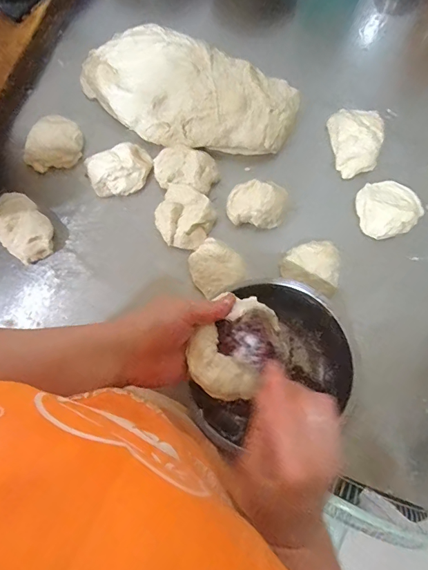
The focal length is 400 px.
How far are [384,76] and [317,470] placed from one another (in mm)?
729

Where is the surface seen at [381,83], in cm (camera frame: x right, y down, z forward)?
(31.8, -38.3, 75.9)

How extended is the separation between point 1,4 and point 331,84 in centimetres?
59.3

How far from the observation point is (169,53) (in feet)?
1.88

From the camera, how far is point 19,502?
17.9 centimetres

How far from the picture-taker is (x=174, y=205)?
535mm

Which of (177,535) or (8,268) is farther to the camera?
(8,268)

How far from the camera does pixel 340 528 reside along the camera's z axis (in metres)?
0.81

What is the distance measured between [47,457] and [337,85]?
836 mm

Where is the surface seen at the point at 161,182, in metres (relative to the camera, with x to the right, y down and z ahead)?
(-0.074, -0.144, 0.560)

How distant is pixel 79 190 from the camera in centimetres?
56.6

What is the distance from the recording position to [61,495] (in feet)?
0.61

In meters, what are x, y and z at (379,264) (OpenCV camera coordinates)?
(0.228, -0.028, 0.553)

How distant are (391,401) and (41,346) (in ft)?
1.38

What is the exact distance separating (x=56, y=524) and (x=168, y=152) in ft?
1.58

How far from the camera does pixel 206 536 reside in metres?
0.22

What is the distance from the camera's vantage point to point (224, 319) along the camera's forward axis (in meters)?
0.41

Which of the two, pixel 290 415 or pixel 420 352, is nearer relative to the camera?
pixel 290 415

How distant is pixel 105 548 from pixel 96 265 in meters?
0.41

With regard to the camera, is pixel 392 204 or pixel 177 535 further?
pixel 392 204

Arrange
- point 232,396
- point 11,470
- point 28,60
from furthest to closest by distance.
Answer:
point 28,60 → point 232,396 → point 11,470

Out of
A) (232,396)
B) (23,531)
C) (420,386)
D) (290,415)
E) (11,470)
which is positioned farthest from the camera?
(420,386)

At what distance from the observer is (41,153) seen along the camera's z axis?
560 millimetres
